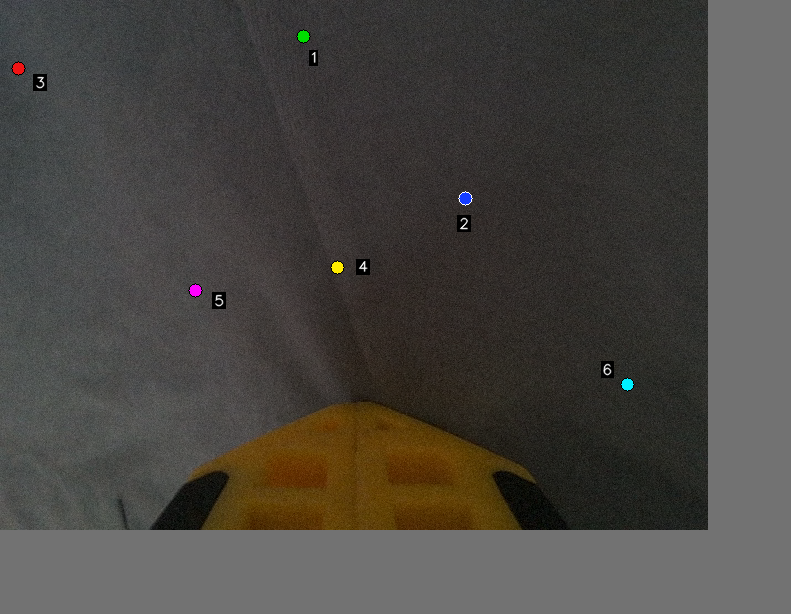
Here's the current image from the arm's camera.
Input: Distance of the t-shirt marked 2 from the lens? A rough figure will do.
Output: 7 centimetres
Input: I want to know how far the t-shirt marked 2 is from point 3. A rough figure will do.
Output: 11 centimetres
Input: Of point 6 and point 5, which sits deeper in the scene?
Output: Point 5
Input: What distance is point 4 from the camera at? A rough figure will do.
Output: 9 centimetres
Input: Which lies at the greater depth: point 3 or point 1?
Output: Point 3
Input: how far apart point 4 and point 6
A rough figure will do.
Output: 6 centimetres
